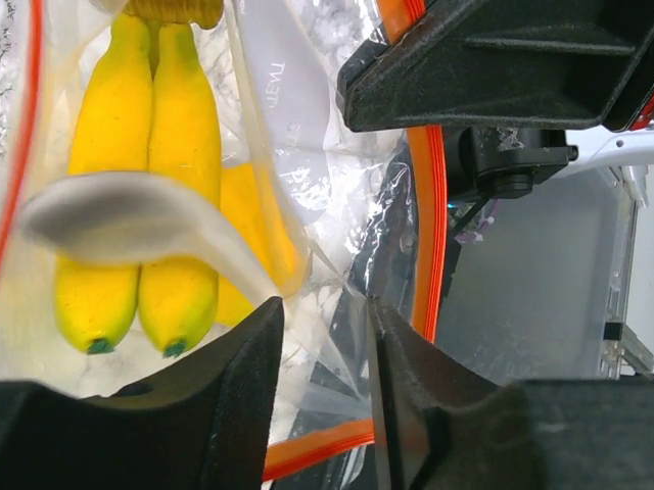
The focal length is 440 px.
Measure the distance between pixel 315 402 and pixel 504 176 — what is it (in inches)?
9.60

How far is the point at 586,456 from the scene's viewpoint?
29 mm

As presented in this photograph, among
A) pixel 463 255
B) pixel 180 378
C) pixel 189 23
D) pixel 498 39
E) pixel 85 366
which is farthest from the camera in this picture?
pixel 463 255

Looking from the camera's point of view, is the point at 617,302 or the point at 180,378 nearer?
the point at 180,378

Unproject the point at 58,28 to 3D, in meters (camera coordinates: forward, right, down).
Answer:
(0.282, -0.166, -0.135)

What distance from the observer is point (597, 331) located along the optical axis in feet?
2.252

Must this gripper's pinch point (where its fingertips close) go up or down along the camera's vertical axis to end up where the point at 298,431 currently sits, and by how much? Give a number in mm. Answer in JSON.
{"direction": "down", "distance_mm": 127}

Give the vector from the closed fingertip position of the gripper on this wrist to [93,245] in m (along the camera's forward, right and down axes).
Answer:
(0.022, -0.088, -0.020)

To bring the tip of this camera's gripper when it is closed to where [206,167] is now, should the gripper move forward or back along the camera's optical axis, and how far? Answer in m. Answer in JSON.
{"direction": "forward", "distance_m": 0.084}

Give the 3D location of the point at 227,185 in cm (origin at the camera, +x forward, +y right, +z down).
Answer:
(26.3, -5.8, -3.5)

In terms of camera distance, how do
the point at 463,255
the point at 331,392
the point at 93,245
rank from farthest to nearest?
1. the point at 463,255
2. the point at 331,392
3. the point at 93,245

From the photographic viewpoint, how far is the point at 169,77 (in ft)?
0.742

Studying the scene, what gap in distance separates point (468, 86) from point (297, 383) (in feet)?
0.935

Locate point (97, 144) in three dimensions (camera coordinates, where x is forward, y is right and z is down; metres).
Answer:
(0.219, -0.111, -0.049)

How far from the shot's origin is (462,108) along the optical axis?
129mm

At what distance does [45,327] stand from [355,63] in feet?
0.790

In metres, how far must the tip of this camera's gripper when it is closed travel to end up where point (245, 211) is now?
0.125

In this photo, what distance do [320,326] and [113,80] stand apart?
0.768 feet

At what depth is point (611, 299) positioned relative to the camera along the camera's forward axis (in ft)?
2.388

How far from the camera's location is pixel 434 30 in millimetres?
109

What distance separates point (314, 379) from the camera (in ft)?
1.190

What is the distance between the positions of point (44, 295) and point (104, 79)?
13.0 cm

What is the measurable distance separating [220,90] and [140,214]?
20.5cm

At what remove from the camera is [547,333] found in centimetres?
59.1

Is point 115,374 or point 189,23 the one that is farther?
point 115,374

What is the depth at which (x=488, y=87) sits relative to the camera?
126mm

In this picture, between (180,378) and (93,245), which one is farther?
(93,245)
